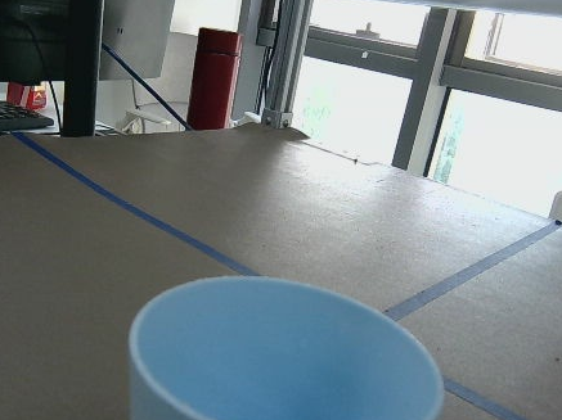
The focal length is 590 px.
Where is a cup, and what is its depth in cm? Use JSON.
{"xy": [282, 396], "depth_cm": 19.1}
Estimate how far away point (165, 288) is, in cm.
35.1
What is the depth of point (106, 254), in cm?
38.1
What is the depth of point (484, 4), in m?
1.839
